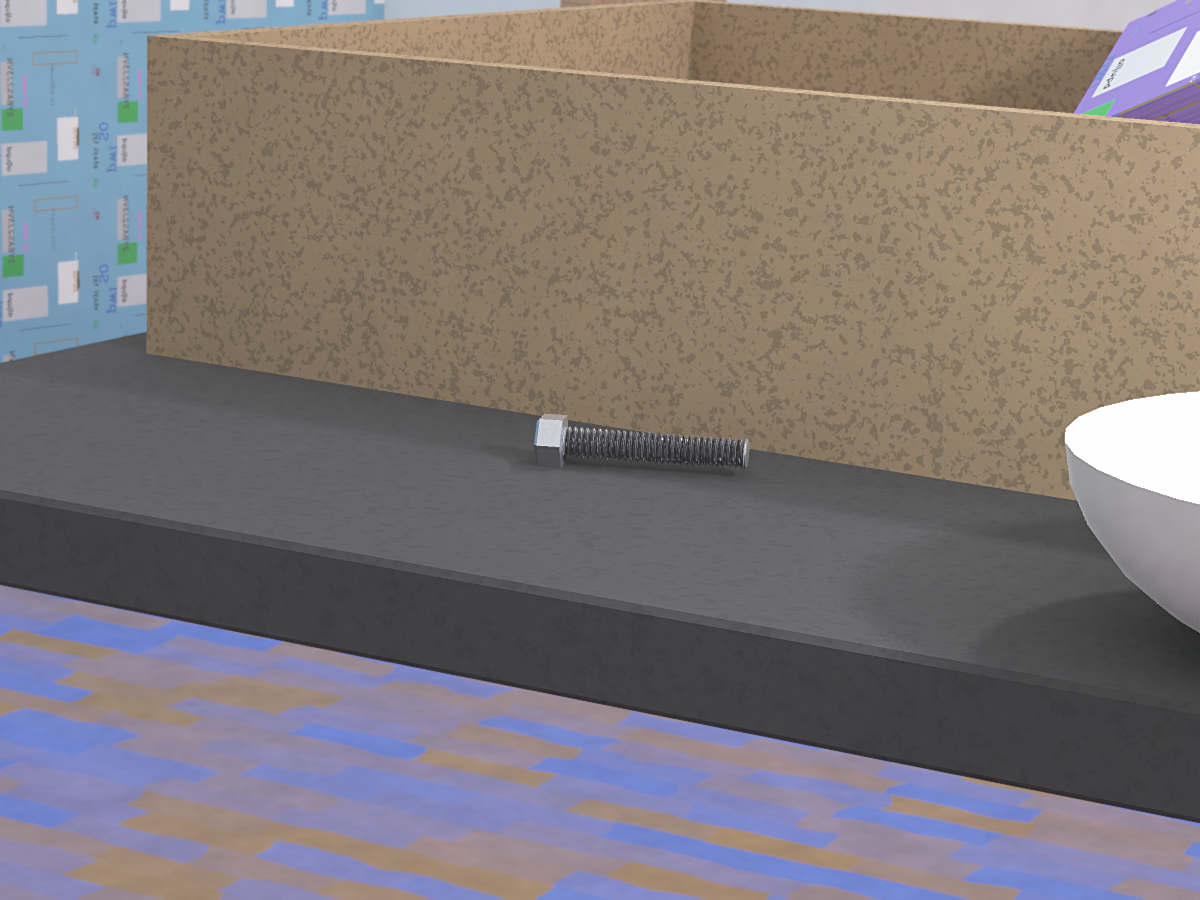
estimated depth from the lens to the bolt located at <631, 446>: 0.95 m
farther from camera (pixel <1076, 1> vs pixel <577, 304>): pixel <1076, 1>
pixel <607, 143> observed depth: 1.01 m
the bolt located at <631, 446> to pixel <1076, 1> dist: 3.27 m
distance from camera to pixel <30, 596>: 3.67 m
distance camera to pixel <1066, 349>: 0.93 m
